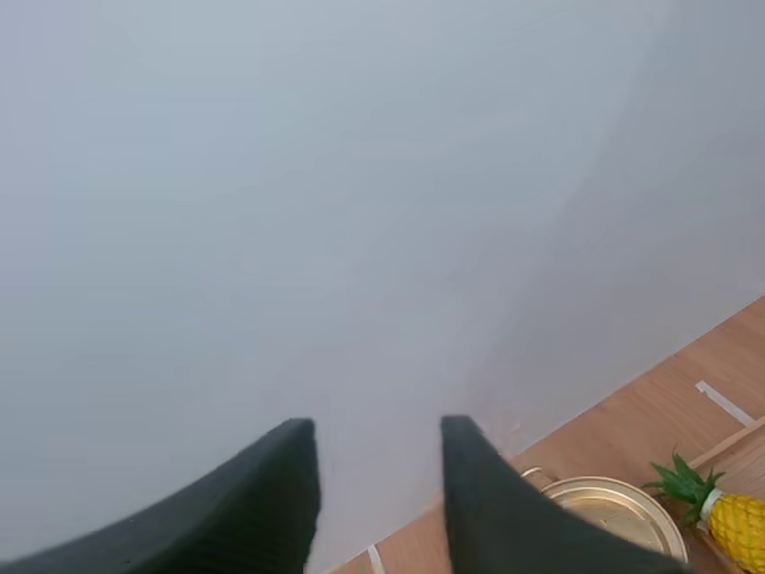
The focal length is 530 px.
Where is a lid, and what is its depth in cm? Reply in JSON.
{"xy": [615, 506], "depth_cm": 49.5}
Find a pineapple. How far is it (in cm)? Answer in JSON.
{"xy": [756, 535], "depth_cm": 42.8}
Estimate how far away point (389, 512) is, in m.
0.64
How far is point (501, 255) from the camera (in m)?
0.52
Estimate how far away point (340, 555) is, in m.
0.65
